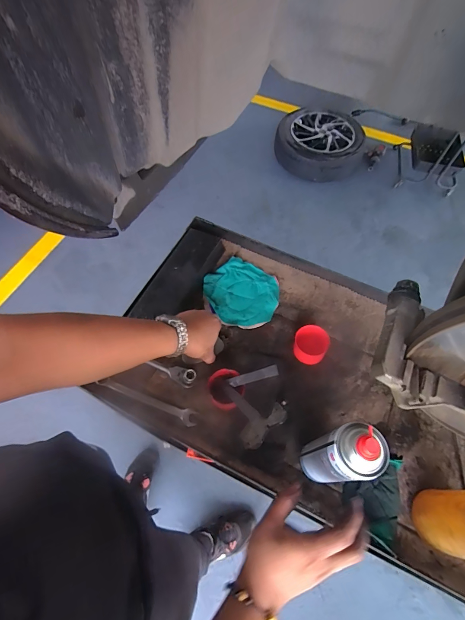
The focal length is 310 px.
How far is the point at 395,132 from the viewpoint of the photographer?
2260 mm

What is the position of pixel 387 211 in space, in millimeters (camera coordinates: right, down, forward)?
(969, -616, 1950)

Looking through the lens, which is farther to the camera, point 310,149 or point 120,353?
point 310,149

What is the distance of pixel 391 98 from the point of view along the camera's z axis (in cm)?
34.7

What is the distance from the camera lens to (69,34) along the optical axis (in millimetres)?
156

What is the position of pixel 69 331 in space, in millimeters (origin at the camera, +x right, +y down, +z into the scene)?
(-196, 26, 377)

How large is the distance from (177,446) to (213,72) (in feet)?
4.08

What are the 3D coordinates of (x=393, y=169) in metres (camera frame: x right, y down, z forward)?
(1.045, -0.910, 2.031)

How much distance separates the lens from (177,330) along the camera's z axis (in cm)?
49.6

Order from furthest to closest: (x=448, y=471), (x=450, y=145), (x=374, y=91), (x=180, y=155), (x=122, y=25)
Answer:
(x=450, y=145)
(x=448, y=471)
(x=374, y=91)
(x=180, y=155)
(x=122, y=25)

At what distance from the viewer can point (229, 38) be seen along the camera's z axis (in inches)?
10.15

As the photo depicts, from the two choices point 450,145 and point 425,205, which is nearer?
point 450,145

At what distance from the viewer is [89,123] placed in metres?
0.19

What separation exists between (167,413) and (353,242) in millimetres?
1599

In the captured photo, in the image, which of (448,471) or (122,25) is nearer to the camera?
(122,25)

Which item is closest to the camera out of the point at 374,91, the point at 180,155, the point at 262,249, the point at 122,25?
the point at 122,25

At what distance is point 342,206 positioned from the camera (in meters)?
1.86

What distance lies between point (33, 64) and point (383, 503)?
642 mm

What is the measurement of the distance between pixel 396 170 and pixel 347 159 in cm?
39.6

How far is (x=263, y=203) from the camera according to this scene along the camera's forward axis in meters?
1.91

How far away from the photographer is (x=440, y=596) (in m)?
1.10

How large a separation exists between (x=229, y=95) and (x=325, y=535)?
1.542 ft

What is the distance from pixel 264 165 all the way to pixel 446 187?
1.11 metres
